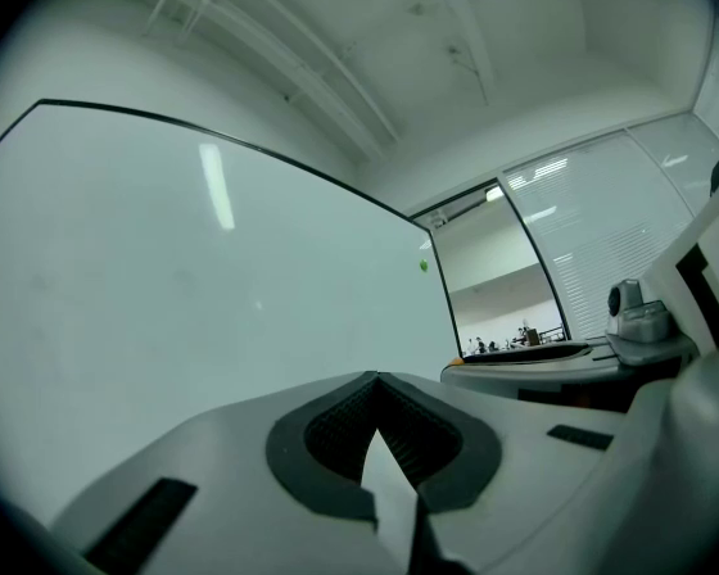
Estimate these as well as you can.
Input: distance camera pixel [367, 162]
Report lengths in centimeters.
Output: ~201.9 centimeters
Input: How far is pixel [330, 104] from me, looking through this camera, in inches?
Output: ~54.0 inches
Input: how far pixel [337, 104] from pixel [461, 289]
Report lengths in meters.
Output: ~2.981 meters
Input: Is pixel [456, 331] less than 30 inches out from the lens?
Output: yes
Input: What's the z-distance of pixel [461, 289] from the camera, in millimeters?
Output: ~2891 millimeters
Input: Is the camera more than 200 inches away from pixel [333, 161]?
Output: no
